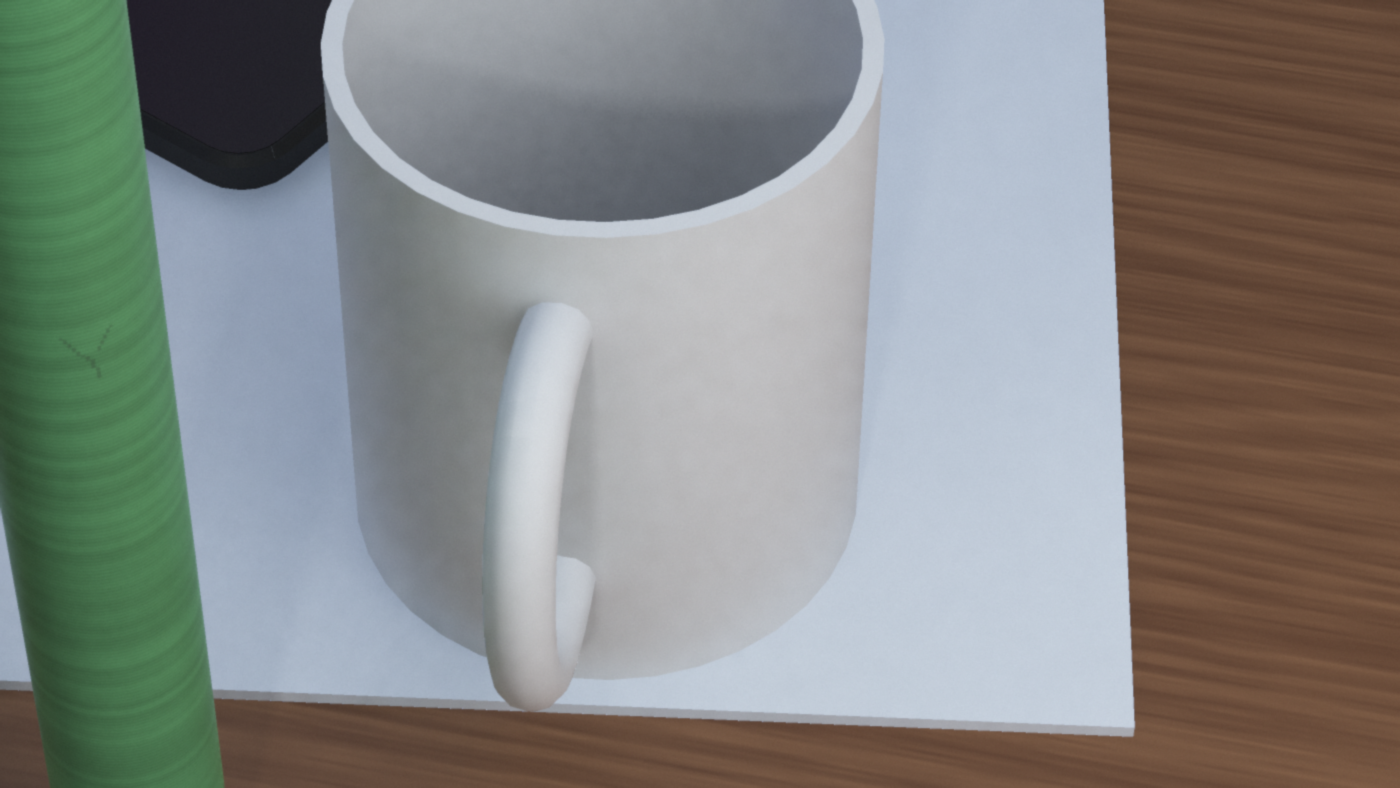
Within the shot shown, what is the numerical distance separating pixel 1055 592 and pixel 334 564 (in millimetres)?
112

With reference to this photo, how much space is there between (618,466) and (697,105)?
0.074m

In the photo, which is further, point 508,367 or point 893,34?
point 893,34

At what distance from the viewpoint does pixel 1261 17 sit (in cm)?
69.9

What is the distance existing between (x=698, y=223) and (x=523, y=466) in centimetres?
4.1

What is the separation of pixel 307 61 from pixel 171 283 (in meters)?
0.051

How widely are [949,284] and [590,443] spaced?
0.380 feet

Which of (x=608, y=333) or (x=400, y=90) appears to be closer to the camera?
(x=608, y=333)

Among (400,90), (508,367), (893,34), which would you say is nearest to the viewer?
(508,367)

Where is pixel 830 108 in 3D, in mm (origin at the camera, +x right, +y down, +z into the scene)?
(19, -42, 578)

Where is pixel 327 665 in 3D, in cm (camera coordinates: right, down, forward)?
(-5.7, 4.1, 59.0)

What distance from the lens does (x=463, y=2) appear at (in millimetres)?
582

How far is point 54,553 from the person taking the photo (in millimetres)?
496

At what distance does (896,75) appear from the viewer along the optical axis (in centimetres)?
68.4

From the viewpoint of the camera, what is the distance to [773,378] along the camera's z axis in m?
0.553

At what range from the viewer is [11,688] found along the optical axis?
1.930 ft

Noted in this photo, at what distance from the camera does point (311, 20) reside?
0.679 meters

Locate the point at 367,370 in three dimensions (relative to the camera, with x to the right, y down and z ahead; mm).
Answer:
(-49, -3, 568)

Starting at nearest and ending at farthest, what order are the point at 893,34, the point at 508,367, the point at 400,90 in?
1. the point at 508,367
2. the point at 400,90
3. the point at 893,34

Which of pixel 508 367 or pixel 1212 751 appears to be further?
pixel 1212 751

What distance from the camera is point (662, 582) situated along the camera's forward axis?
57.4 cm

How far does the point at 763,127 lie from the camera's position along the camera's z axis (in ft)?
1.961
